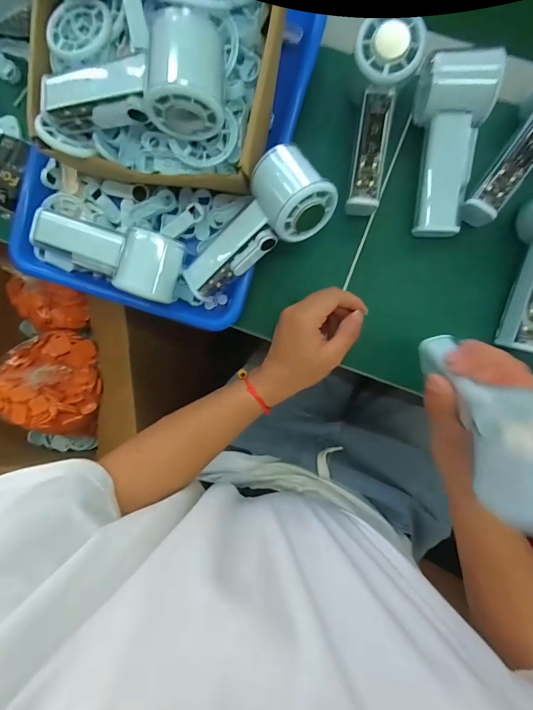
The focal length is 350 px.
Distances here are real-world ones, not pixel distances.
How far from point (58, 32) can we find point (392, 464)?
0.540m

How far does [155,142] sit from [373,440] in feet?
1.321

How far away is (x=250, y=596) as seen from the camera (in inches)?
7.58

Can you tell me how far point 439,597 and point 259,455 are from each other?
23.2 cm

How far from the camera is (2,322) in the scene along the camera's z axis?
0.693 m

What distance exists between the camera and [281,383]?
1.046ft

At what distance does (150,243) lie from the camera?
319mm

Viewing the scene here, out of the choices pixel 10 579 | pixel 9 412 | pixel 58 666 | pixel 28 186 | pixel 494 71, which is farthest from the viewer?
pixel 9 412

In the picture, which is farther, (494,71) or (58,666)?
(494,71)

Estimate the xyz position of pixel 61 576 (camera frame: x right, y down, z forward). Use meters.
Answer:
(-0.107, 0.116, 0.181)

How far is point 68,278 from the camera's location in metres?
0.371

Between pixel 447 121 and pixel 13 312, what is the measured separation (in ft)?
2.649

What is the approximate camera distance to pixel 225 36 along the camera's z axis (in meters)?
0.276

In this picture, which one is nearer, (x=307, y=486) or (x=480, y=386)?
(x=480, y=386)

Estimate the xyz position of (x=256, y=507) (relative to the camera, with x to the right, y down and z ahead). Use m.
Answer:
(-0.009, 0.137, 0.311)

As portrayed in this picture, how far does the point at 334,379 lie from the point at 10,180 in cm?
43.3

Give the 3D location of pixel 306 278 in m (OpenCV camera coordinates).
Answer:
(0.055, -0.105, 0.476)

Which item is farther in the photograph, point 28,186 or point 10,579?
point 28,186

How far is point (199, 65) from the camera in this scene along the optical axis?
251 mm

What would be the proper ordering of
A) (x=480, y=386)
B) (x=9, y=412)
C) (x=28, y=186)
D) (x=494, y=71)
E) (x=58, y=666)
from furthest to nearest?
(x=9, y=412), (x=28, y=186), (x=494, y=71), (x=480, y=386), (x=58, y=666)

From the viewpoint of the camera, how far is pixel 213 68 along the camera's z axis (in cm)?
25.5

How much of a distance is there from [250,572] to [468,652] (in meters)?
0.150

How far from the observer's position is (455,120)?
0.307m
